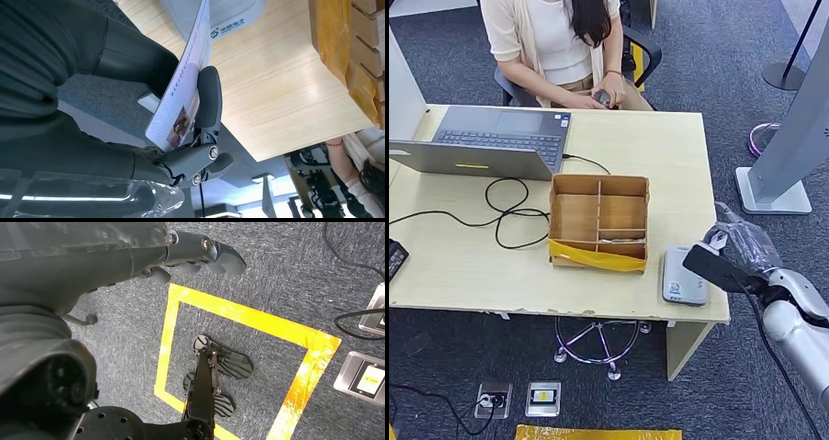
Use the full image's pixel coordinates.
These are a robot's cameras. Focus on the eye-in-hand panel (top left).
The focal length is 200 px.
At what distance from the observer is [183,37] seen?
19.9 centimetres

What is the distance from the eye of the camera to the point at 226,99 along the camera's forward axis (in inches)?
13.05

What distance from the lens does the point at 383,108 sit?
17.0cm

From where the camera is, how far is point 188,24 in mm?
185
